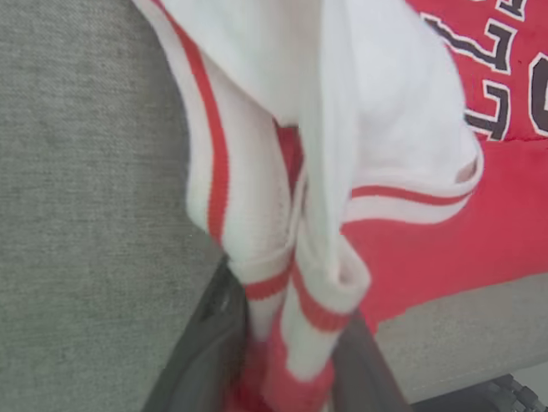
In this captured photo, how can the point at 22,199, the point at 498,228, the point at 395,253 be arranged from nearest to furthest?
the point at 22,199, the point at 395,253, the point at 498,228

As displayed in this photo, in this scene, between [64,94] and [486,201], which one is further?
[486,201]

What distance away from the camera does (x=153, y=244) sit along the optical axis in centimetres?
14.0

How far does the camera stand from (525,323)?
0.762 feet

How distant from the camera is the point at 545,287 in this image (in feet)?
0.79

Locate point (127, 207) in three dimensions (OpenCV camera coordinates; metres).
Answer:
(-0.048, 0.001, 0.137)

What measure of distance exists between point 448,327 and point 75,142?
0.621ft

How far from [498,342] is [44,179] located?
9.27 inches

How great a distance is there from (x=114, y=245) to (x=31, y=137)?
40 millimetres

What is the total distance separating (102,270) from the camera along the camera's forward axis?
133 mm

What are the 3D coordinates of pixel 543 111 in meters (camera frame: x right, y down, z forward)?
(0.142, -0.050, 0.211)

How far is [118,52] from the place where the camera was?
13.5 centimetres

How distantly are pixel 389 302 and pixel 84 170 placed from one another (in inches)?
5.03

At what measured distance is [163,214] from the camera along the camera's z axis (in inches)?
5.56

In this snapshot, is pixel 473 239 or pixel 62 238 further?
pixel 473 239

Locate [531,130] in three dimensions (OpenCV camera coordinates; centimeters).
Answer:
(13.3, -3.9, 20.6)

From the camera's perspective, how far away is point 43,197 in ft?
0.41

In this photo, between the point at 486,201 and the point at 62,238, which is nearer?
the point at 62,238

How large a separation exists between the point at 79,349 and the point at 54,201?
0.05 m

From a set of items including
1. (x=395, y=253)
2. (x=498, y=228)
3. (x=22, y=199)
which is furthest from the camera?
(x=498, y=228)

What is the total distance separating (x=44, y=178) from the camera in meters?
0.13

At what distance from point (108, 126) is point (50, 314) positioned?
6.1 centimetres

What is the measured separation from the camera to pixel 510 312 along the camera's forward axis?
22.7 cm
